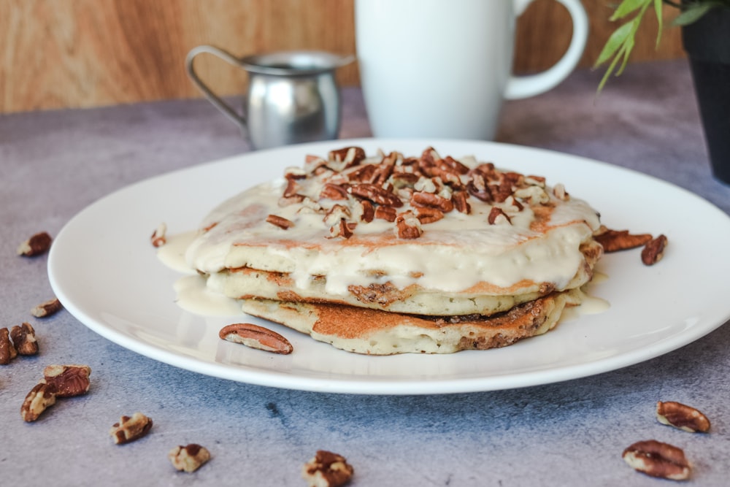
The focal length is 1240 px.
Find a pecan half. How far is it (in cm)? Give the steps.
Location: (256, 337)
Opposite edges: (221, 328), (293, 347)
Size in the image = sqrt((293 - 221)**2 + (347 - 328)**2) = 74 px
Physical size ~ 2.8 cm
Depth = focal length * physical size / size in the image = 1240 * 2.8 / 74 = 46.9 cm
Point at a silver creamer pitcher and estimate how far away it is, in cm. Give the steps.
Location: (282, 95)
Opposite edges: (190, 77), (339, 105)
Size in the image = sqrt((339 - 190)**2 + (105 - 77)**2) = 152 px
Physical size ~ 8.5 cm
Depth = focal length * physical size / size in the image = 1240 * 8.5 / 152 = 69.3 cm
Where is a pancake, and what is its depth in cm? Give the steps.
Location: (399, 235)
Opposite edges: (192, 244), (592, 235)
Size in the image = sqrt((592 - 192)**2 + (244 - 235)**2) = 400 px
Physical size ~ 15.7 cm
Depth = focal length * physical size / size in the image = 1240 * 15.7 / 400 = 48.7 cm
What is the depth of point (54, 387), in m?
0.459
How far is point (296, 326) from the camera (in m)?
0.476
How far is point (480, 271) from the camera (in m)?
0.465
